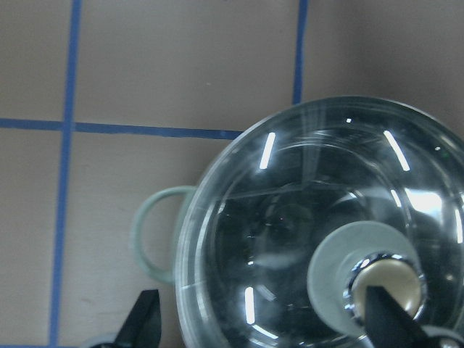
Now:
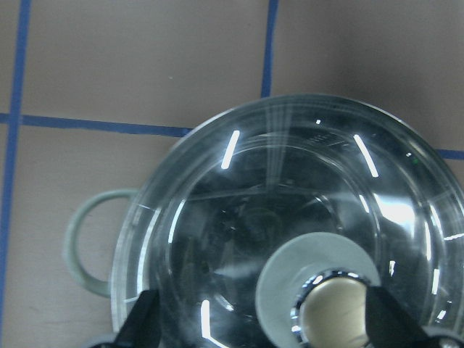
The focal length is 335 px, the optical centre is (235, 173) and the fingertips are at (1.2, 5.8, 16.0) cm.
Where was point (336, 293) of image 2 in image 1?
[382, 274]
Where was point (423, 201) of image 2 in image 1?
[455, 193]
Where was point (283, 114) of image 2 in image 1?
[318, 115]
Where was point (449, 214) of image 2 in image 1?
out of view
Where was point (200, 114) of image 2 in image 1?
[235, 117]
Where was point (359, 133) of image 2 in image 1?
[392, 131]
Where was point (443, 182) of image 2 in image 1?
out of view
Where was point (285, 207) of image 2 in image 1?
[319, 203]
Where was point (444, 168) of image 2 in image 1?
out of view
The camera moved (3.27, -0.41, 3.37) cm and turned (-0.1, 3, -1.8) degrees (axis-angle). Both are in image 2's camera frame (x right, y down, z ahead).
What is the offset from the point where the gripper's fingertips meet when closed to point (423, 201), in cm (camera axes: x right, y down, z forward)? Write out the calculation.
Same point in image 1: (455, 193)
Lens distortion: small
Without the rotation = (455, 193) rotated by (0.1, -3, 1.8) degrees = (430, 198)
Parallax in x = 430 - 423 = 7 px, too small to triangulate
Depth by eye ≈ 25.7 cm
Right of the camera = (x - centre x) * depth / focal length = (423 - 235) * 25.7 / 335 = 14.4 cm
Down from the camera = (y - centre y) * depth / focal length = (201 - 173) * 25.7 / 335 = 2.1 cm
From the fingertips = (right, down, depth) - fingertips = (14.4, 2.1, 25.7) - (1.2, 5.8, 16.0) = (13.2, -3.7, 9.7) cm
Between the fingers? no
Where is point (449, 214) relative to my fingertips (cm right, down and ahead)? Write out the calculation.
Same point in image 1: out of view, so can't triangulate
Depth by eye ≈ 25.1 cm
Right of the camera = (x - centre x) * depth / focal length = (449 - 235) * 25.1 / 335 = 16.0 cm
Down from the camera = (y - centre y) * depth / focal length = (214 - 173) * 25.1 / 335 = 3.1 cm
From the fingertips = (right, down, depth) - fingertips = (16.0, 3.1, 25.1) - (1.2, 5.8, 16.0) = (14.8, -2.7, 9.1) cm
Between the fingers? no
